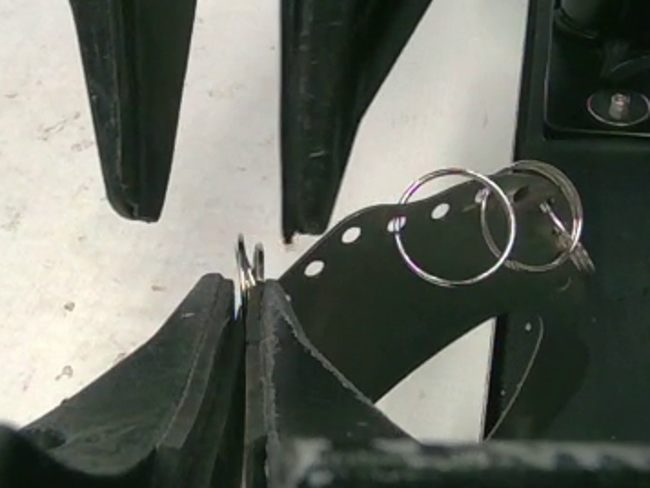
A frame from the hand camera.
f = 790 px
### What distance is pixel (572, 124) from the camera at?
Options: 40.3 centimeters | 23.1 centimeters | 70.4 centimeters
40.3 centimeters

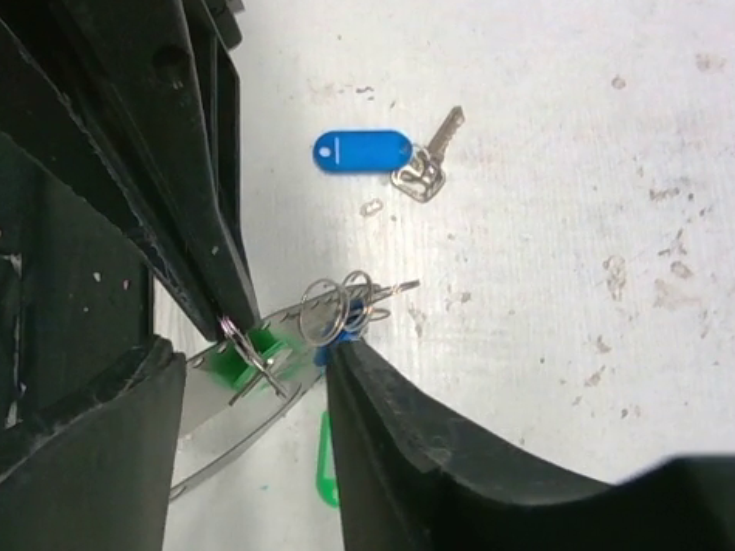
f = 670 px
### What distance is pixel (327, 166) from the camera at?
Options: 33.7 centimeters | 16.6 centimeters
33.7 centimeters

